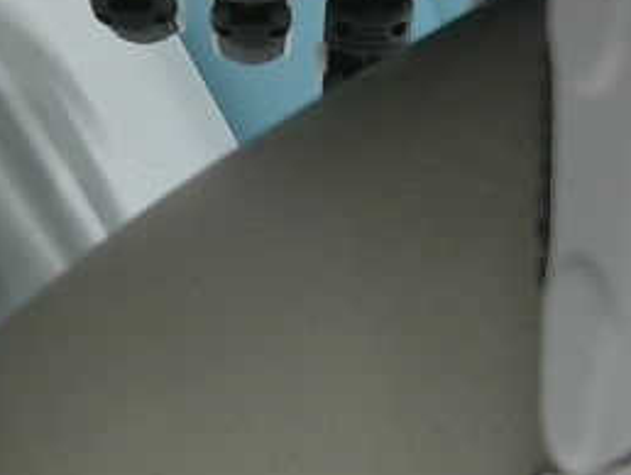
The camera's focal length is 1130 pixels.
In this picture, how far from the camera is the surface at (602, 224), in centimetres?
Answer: 8 centimeters
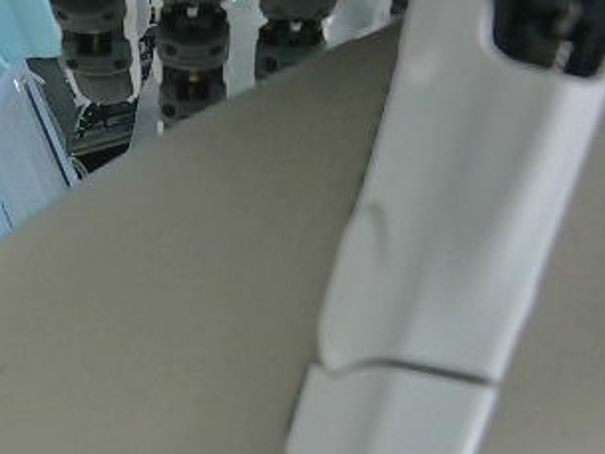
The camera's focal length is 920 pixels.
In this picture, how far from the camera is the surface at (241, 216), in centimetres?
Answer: 11 centimeters
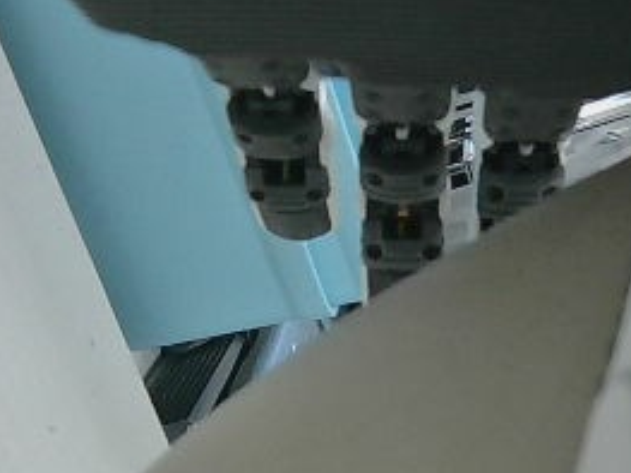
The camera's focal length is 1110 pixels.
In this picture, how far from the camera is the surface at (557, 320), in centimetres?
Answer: 11 centimeters
